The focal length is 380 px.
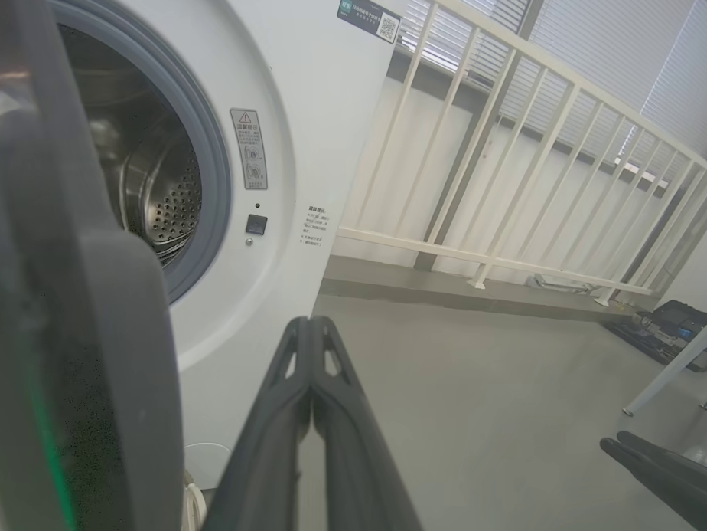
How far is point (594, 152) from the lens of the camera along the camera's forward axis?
1573 millimetres

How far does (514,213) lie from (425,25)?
2.711 ft

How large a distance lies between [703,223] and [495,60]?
66.94 inches

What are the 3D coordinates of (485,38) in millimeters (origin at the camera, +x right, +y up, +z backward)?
(432, 742, -1240)

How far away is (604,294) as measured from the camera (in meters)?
2.027

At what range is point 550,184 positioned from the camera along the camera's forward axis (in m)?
1.580

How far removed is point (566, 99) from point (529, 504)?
1291 mm

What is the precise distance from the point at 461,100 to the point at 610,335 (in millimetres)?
1369

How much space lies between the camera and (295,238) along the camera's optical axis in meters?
0.412

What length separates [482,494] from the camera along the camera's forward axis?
2.498 ft

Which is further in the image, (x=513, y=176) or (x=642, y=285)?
(x=642, y=285)

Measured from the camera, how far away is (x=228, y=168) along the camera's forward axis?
1.194ft

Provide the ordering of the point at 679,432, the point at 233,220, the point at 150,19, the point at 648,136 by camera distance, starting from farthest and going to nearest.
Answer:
1. the point at 648,136
2. the point at 679,432
3. the point at 233,220
4. the point at 150,19

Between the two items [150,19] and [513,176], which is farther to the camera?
[513,176]

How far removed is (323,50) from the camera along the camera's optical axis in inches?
13.35

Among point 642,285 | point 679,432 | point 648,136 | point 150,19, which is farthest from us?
point 642,285

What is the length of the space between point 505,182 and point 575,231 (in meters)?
0.498

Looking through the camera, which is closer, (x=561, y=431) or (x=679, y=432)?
(x=561, y=431)

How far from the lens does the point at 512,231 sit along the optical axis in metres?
1.631

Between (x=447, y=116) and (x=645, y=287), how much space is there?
162.5 centimetres

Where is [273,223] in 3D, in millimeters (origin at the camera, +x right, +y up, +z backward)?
(-87, 45, -406)

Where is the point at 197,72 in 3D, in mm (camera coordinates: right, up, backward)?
(-136, 169, -313)

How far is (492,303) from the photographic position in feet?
5.323
